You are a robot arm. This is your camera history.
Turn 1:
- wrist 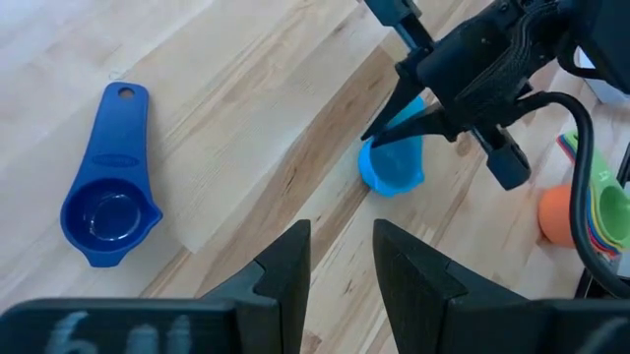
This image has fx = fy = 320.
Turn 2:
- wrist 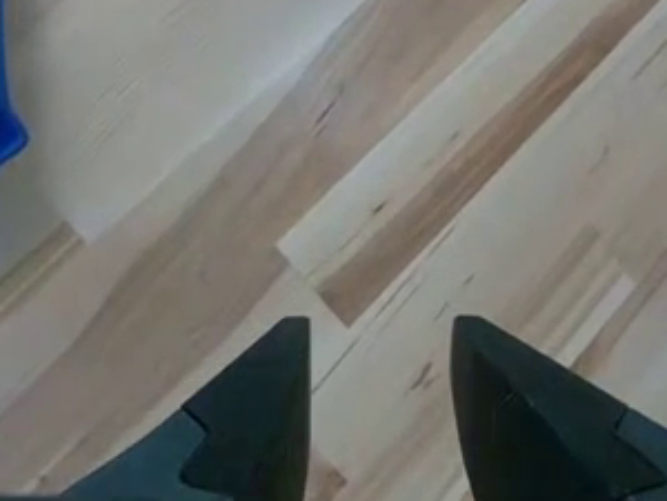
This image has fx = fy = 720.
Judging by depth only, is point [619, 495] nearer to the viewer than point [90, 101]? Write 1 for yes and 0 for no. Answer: 1
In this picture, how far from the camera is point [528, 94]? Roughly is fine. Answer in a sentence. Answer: Point [528, 94] has a depth from the camera of 305 millimetres.
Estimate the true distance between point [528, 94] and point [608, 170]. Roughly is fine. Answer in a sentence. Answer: From point [528, 94] to point [608, 170] it is 53 millimetres.
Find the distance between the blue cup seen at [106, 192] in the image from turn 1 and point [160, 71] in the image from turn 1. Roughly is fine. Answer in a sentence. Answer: The real-world distance between the blue cup seen at [106, 192] in the image from turn 1 and point [160, 71] in the image from turn 1 is approximately 105 millimetres.
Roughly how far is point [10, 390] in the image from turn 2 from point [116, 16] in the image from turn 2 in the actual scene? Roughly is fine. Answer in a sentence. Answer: distance from point [10, 390] in the image from turn 2 to point [116, 16] in the image from turn 2 is roughly 130 millimetres
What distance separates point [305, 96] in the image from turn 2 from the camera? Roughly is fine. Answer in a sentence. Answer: The picture puts point [305, 96] in the image from turn 2 at a depth of 269 millimetres.
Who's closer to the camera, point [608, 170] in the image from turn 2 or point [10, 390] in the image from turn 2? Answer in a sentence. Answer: Depth-wise, of point [608, 170] in the image from turn 2 and point [10, 390] in the image from turn 2, the nearer is point [10, 390] in the image from turn 2.
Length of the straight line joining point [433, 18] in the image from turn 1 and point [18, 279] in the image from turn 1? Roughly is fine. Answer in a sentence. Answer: distance from point [433, 18] in the image from turn 1 to point [18, 279] in the image from turn 1 is roughly 460 millimetres
